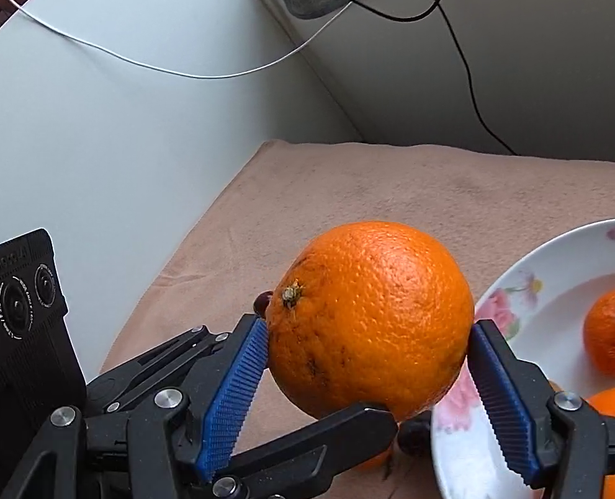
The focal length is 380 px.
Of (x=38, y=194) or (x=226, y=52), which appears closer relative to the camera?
(x=38, y=194)

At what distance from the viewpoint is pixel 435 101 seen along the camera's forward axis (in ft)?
1.417

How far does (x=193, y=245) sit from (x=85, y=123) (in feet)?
0.686

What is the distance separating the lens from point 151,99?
42.4 cm

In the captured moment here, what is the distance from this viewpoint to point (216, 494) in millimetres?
81

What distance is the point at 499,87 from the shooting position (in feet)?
1.131

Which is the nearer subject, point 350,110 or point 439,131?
point 439,131

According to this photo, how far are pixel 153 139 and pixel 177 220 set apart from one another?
0.359 feet

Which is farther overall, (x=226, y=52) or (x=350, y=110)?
(x=350, y=110)

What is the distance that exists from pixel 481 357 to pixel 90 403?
15.7cm

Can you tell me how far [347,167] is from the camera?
375 millimetres

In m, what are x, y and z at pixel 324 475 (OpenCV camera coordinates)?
(0.002, 0.059, 0.086)

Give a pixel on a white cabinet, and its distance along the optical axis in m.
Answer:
(51, 114), 0.352 m

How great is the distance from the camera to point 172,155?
18.15 inches

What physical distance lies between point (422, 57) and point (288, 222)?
243 millimetres

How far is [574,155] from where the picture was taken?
1.123ft

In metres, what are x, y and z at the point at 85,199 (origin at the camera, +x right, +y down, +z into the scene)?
(-0.270, -0.055, 0.404)

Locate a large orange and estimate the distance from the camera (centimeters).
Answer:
[370,316], 9.9 centimeters

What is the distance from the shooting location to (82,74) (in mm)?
363
